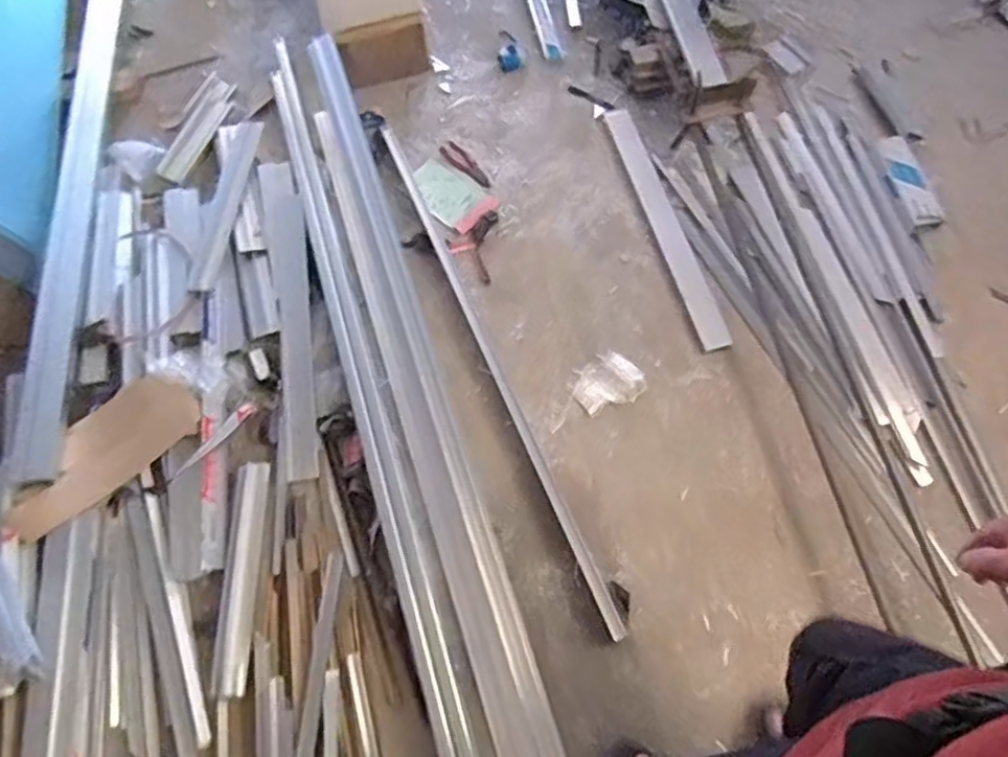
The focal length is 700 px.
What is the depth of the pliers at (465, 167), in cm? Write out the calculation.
Opposite edges: (442, 144), (491, 186)
Real size parallel to the image plane ≈ 15.9 cm
Size in the image = sqrt((491 - 442)^2 + (186 - 144)^2) = 65 px
Distance = focal length * real size / size in the image = 700 * 15.9 / 65 = 171.2 cm
